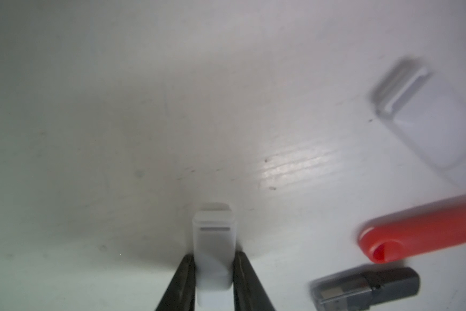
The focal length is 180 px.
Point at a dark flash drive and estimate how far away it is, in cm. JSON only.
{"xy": [347, 295], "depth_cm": 8.8}
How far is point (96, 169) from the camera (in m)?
0.06
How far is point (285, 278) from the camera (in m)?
0.09
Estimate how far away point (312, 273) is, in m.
0.09
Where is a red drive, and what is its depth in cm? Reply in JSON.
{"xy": [428, 232], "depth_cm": 7.2}
